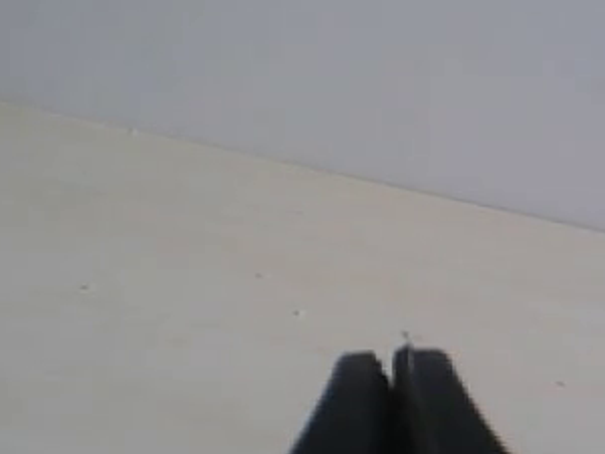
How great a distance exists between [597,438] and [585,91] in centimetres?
24.5

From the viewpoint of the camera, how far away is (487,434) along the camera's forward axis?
0.095 metres

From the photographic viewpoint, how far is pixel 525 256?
632 millimetres

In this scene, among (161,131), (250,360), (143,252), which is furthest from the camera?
(161,131)

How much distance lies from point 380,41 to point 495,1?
78 mm

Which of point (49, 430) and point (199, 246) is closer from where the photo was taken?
point (49, 430)

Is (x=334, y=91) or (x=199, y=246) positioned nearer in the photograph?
(x=199, y=246)

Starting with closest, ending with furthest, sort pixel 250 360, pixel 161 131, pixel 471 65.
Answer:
pixel 250 360
pixel 471 65
pixel 161 131

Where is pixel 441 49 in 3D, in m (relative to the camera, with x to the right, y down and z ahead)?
(0.090, -0.115, 0.631)

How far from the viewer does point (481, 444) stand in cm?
9.2

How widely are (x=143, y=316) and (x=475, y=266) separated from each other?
214 millimetres

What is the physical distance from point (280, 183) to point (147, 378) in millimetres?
228

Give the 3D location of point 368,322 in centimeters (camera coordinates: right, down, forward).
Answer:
(3.6, 5.2, 53.9)

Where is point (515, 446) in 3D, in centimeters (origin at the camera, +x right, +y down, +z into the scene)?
(9.9, 10.1, 46.0)

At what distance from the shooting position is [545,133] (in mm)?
648

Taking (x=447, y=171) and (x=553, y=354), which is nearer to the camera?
(x=553, y=354)

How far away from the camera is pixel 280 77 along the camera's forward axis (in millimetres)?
661

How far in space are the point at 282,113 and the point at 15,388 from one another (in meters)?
0.292

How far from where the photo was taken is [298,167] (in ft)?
2.263

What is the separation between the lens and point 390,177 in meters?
0.686

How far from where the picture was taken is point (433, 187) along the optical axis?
685mm

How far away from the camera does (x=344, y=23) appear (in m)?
0.633

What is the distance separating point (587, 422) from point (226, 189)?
0.905 ft
